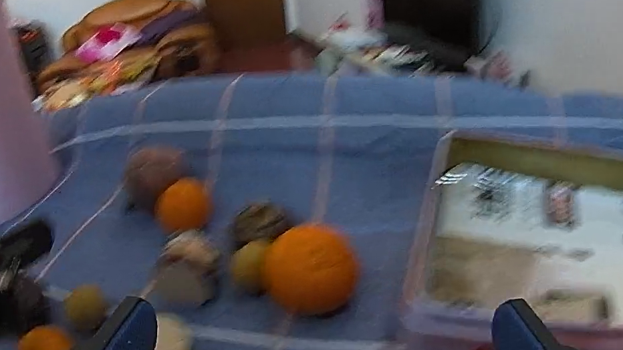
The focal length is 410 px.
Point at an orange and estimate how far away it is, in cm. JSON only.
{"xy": [311, 266], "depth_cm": 19.7}
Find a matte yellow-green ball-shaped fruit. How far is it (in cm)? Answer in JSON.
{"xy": [85, 306], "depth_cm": 19.6}
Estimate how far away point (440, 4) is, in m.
1.550
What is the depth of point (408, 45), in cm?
186.1
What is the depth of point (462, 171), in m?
0.280
